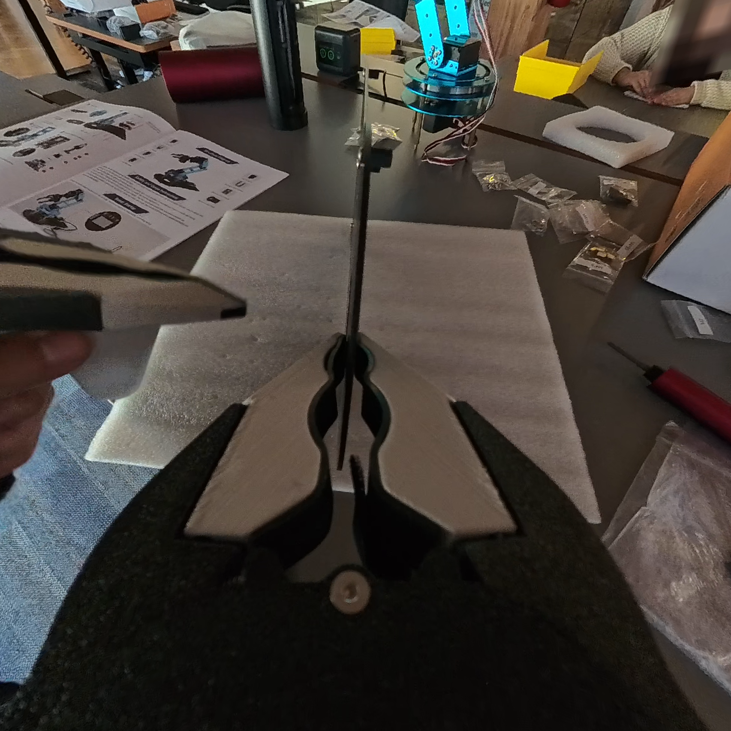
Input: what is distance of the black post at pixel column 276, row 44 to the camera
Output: Roughly 43.0 cm.
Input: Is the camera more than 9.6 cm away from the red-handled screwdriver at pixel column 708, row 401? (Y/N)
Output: Y.
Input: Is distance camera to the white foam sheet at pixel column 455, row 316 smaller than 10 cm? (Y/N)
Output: N.
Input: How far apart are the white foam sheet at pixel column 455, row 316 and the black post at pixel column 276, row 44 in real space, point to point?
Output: I'd say 42.3 cm.
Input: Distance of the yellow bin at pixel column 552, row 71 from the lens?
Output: 123.1 cm, roughly.
